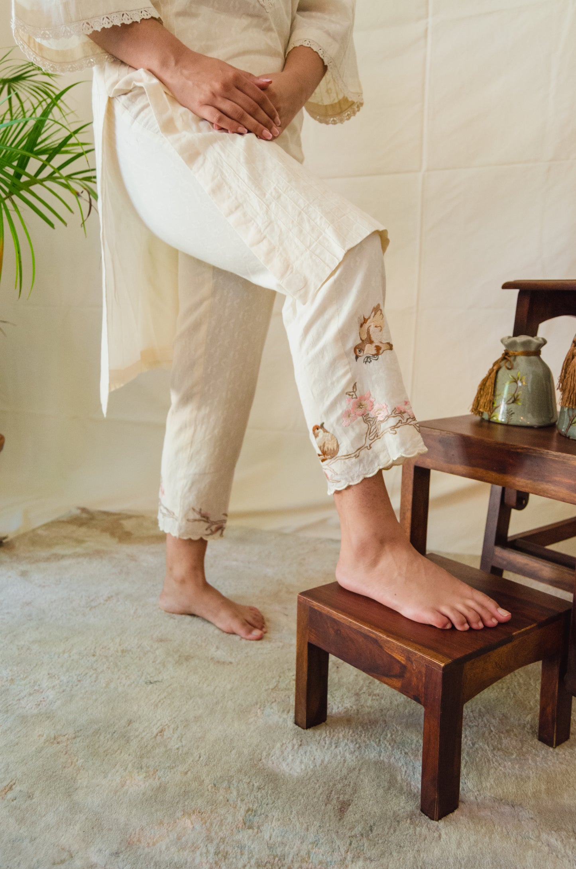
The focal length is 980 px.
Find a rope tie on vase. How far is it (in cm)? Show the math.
Location: (490, 381)
Edges: (472, 412), (519, 350)
Apparent size = sqrt((519 - 472)**2 + (412 - 350)**2) = 78 px
Actual size ~ 11.5 cm
Depth = focal length * actual size / apparent size = 980 * 11.5 / 78 = 144.5 cm
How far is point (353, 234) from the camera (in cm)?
116.4
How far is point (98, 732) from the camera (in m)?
1.25
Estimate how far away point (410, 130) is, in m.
1.90
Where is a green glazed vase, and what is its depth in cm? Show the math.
Location: (524, 387)
Edges: (524, 334), (524, 425)
Apparent size = 425 - 334 = 91 px
Actual size ~ 13.0 cm
Depth = focal length * actual size / apparent size = 980 * 13.0 / 91 = 140.0 cm
